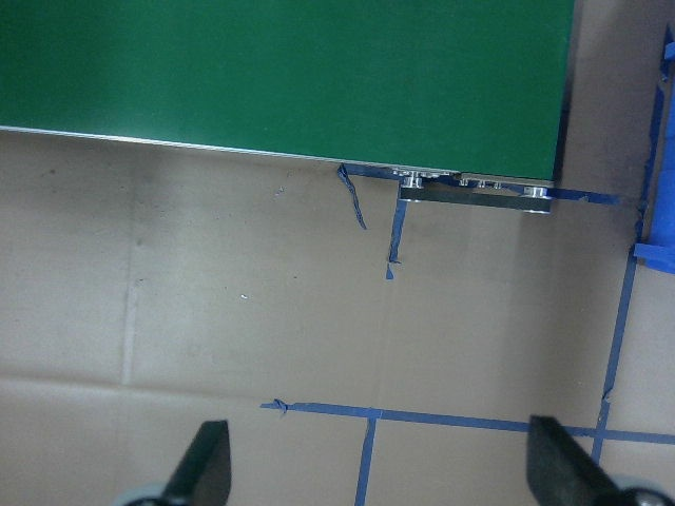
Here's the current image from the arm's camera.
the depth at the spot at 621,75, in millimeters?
about 470 mm
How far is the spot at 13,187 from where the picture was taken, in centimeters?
about 45.9 cm
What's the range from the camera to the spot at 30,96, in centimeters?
about 38.6 cm
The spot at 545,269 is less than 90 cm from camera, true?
yes
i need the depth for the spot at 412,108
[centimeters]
about 39.7 cm
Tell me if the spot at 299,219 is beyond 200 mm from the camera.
yes
